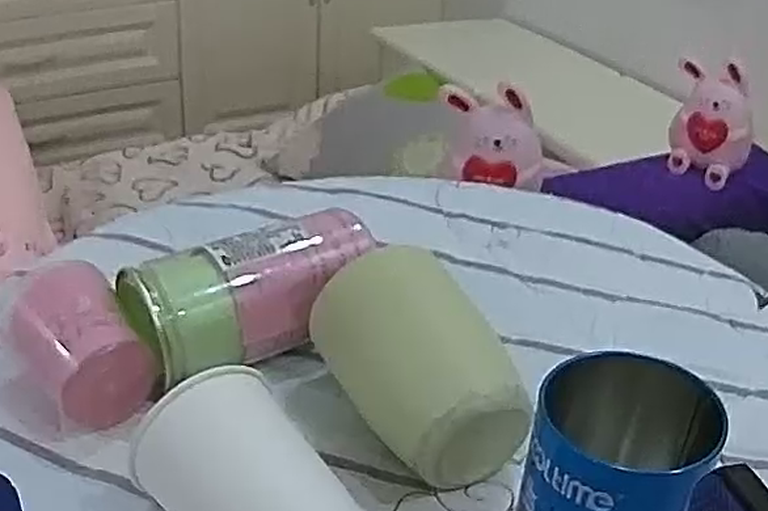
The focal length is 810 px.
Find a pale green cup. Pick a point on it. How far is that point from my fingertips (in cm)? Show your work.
Where the fingertips would meet: at (347, 451), depth ≈ 13.1 cm
Pale green cup: at (414, 367), depth ≈ 35.0 cm
Ahead = object depth - fingertip depth = 35.0 - 13.1 = 21.9 cm
Right of the fingertips ≈ 2.9 cm
Down from the fingertips ≈ 2.1 cm
Total distance = sqrt(ahead^2 + right^2 + down^2) = sqrt(21.9^2 + 2.9^2 + 2.1^2) = 22.2 cm
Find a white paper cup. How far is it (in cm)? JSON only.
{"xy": [248, 506], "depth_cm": 28.3}
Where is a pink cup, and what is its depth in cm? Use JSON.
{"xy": [77, 347], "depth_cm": 36.1}
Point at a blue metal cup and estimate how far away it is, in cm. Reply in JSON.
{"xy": [611, 506], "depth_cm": 23.0}
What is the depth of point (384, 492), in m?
0.355
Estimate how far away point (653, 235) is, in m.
0.566
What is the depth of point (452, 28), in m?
1.923
